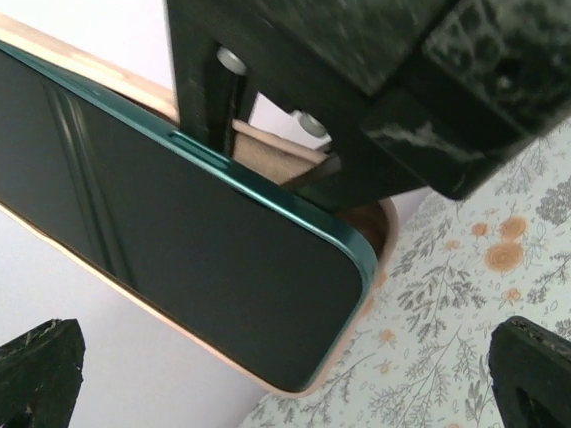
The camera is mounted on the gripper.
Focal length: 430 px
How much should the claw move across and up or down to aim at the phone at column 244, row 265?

Left: 11 mm / up: 4 mm.

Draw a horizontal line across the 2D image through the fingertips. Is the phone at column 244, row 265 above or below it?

Above.

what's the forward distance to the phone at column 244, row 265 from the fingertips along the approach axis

24 mm.

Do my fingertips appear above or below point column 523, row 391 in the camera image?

Above.

